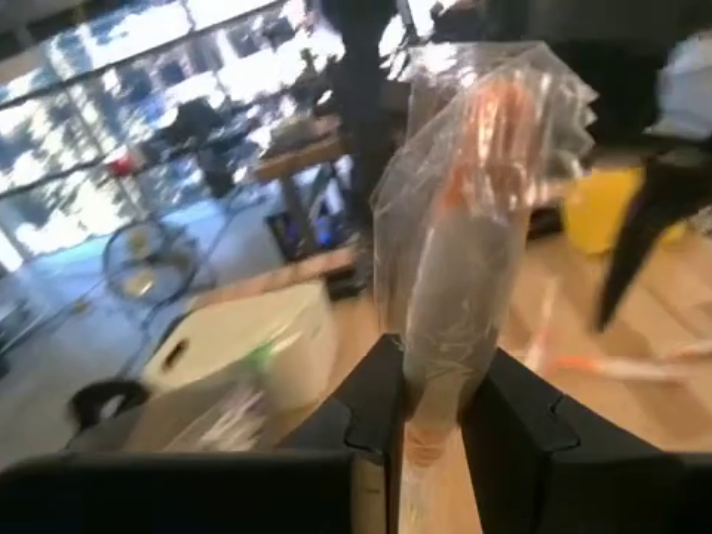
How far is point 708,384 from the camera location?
0.350m

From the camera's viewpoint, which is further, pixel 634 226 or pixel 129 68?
pixel 129 68

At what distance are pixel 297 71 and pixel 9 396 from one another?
286.4cm

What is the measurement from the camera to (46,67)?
12.841ft

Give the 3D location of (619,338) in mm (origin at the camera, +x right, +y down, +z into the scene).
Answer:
(246, 67, 428)

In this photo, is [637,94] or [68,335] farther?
[68,335]

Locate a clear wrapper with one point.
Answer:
(457, 193)

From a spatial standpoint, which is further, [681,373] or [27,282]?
[27,282]

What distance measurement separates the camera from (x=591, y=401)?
380mm

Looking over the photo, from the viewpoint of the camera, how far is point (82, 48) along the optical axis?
3830 mm

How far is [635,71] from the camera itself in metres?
0.188

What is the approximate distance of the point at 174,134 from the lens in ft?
13.129

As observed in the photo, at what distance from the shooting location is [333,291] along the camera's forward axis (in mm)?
702

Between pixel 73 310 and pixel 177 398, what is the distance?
4.017 m

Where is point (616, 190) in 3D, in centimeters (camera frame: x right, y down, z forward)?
(30.3, -8.9, 53.5)

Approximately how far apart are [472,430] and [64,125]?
4.768 m

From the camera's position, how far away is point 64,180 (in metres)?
4.223

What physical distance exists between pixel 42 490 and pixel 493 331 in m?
0.063
